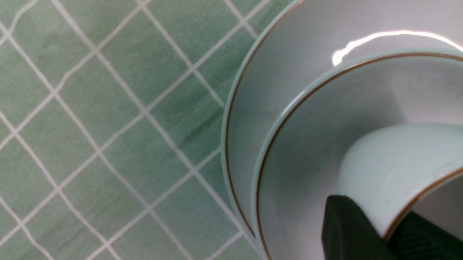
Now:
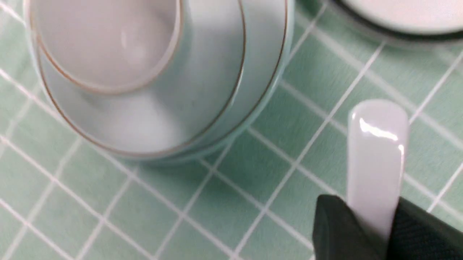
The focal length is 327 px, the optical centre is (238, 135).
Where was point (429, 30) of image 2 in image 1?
out of view
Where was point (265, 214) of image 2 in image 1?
out of view
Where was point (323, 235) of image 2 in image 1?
on the gripper
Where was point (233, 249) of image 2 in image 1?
out of view
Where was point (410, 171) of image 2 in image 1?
out of view
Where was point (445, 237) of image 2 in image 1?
on the gripper
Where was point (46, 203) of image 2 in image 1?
out of view
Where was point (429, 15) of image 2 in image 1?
out of view
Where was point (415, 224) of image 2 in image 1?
on the gripper
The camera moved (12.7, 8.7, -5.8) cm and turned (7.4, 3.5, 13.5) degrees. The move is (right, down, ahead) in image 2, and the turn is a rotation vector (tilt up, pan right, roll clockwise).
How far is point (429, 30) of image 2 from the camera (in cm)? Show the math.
Same point in image 1: out of view, so can't triangulate
Estimated depth ≈ 20.5 cm
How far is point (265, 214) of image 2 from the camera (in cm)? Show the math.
Same point in image 1: out of view, so can't triangulate
Estimated depth ≈ 24.5 cm
